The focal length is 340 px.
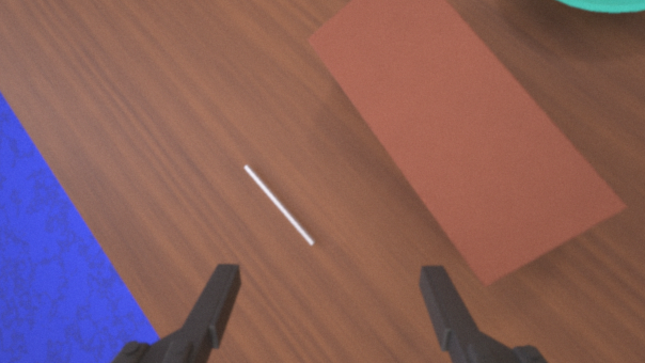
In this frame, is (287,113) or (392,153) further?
(287,113)

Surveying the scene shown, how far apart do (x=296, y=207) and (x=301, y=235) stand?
19mm

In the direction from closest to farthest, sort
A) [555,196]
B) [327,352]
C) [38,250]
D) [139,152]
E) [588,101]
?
[555,196], [588,101], [327,352], [139,152], [38,250]

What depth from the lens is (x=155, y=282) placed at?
10.34 inches

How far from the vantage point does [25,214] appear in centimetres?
168.3

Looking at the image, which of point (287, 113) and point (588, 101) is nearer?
point (588, 101)

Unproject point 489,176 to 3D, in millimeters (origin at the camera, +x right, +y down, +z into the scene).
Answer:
(68, -2, 140)

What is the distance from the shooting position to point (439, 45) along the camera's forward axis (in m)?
0.15

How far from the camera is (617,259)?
0.547 feet

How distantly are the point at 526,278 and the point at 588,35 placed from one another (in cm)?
12.9

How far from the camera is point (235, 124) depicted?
246mm

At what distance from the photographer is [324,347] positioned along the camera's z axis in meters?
0.21

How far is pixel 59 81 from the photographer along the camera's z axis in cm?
31.1

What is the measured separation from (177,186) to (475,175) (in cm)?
21.0

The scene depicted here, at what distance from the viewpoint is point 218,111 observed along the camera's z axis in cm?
25.1

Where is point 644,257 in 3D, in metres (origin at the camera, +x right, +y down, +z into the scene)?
(0.155, 0.037, 0.163)

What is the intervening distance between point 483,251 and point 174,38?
262mm
